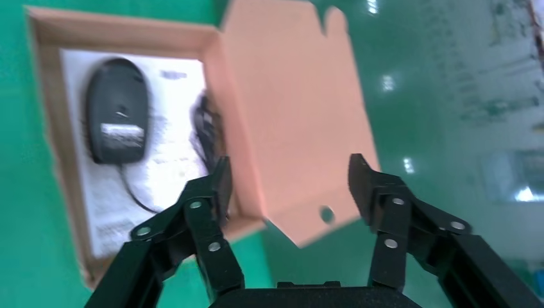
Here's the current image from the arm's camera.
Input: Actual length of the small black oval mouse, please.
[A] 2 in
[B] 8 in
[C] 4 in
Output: C
